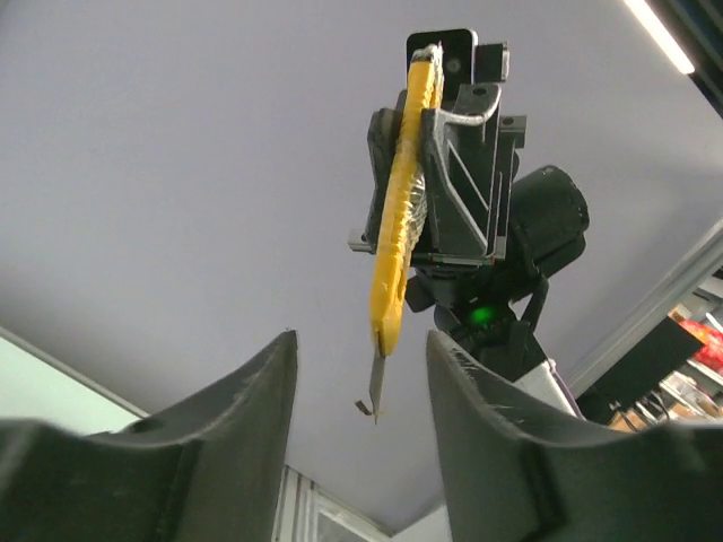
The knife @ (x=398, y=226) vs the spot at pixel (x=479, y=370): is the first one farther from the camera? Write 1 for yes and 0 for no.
1
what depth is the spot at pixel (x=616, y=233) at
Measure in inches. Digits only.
27.6
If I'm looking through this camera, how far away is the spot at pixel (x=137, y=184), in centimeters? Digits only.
64.2
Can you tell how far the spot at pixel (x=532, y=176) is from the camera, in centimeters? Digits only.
30.1
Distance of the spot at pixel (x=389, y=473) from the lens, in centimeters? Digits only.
83.5
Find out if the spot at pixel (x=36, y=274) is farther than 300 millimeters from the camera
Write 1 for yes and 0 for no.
1
